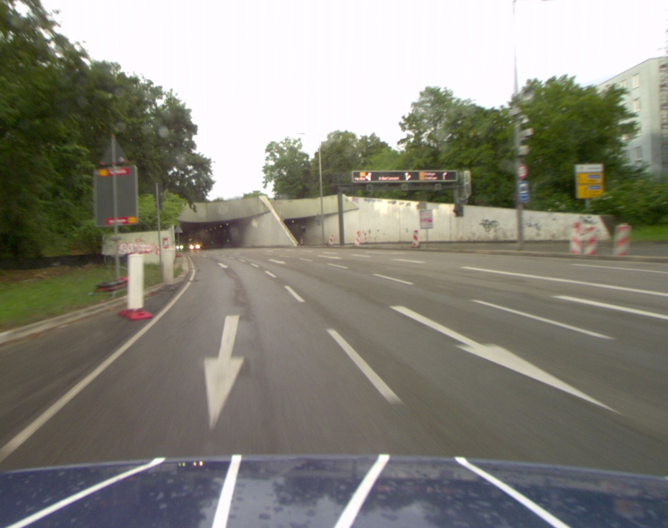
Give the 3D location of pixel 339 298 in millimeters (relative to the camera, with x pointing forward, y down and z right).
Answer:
(10359, 766, -33)

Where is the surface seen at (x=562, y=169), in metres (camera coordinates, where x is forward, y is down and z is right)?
(37.35, -7.32, 16.44)

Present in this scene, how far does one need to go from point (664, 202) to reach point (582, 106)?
28.6 ft

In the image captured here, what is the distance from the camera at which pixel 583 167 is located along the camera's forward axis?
35591 millimetres

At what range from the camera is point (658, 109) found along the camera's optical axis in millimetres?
54180

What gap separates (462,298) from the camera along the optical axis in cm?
993

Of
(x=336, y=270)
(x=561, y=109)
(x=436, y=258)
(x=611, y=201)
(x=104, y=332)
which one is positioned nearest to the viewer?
(x=104, y=332)

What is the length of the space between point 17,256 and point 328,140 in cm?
6277

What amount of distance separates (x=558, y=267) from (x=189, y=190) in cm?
5025

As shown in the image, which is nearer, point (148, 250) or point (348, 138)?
point (148, 250)

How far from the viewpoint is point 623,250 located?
16896mm

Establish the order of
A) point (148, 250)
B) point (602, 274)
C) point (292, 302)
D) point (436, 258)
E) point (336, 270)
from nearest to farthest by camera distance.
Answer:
point (292, 302) < point (602, 274) < point (336, 270) < point (436, 258) < point (148, 250)

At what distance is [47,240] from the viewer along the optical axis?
1860cm

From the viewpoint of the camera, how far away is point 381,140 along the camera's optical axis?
3248 inches

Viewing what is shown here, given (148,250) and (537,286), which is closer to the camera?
(537,286)

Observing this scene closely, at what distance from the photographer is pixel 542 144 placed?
37.1 m

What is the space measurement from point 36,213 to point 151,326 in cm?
1420

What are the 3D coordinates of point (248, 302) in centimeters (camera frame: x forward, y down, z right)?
(1006, 90, -208)

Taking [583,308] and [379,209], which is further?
[379,209]

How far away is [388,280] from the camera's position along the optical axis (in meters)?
13.2

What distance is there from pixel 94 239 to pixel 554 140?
110 ft

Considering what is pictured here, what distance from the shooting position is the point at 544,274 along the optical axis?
13498 mm

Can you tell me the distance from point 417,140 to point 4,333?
5363cm
